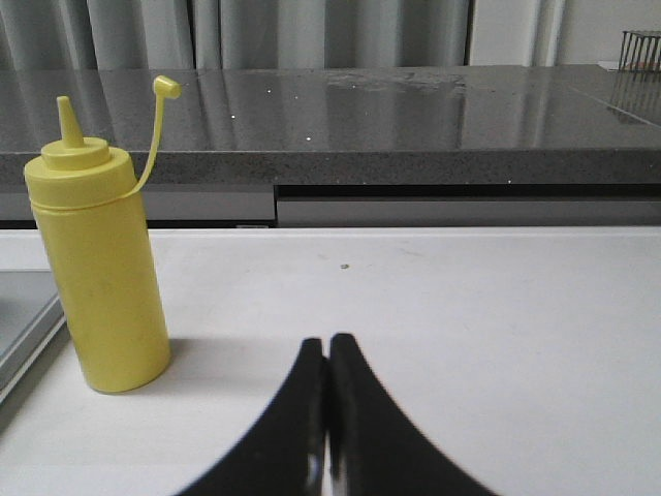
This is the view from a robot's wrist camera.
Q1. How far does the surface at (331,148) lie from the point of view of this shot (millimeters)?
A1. 560 mm

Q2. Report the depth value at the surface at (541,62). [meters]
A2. 1.055 m

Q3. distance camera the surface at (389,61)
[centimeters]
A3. 109.6 cm

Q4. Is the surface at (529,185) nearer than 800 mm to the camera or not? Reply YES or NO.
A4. YES

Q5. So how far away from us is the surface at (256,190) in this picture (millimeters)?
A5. 589 mm

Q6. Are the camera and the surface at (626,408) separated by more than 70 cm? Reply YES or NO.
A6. NO

